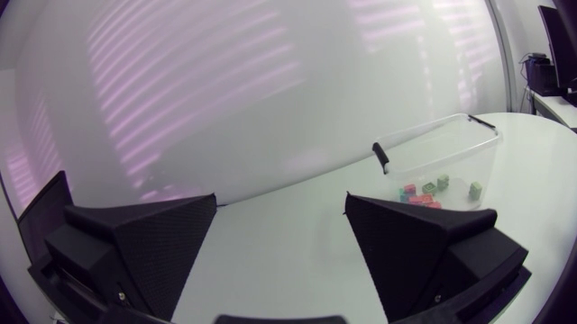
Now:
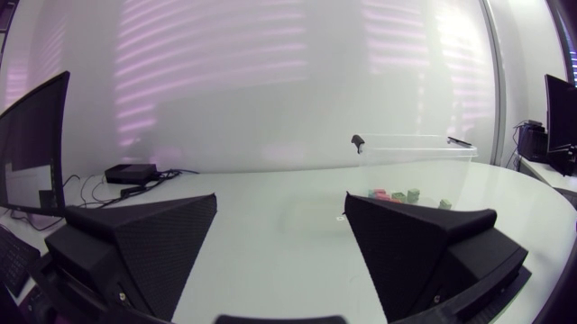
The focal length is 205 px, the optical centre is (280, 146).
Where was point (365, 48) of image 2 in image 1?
[355, 27]
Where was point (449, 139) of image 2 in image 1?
[469, 118]
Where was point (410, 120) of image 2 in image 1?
[420, 88]
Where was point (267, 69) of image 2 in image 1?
[260, 83]
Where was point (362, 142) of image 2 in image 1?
[386, 160]
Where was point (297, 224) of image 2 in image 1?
[338, 246]
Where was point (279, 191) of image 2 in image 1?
[310, 207]
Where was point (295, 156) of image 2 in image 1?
[315, 160]
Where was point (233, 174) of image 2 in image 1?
[260, 196]
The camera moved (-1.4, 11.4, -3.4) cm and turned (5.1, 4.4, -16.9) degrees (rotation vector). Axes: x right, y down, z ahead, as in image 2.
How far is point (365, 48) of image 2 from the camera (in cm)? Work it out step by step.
Same point in image 1: (355, 27)
Lens distortion: too large to triangulate
Depth ≈ 72.5 cm
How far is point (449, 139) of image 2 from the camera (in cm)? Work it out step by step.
Same point in image 1: (469, 118)
Lens distortion: too large to triangulate
Depth ≈ 39.7 cm
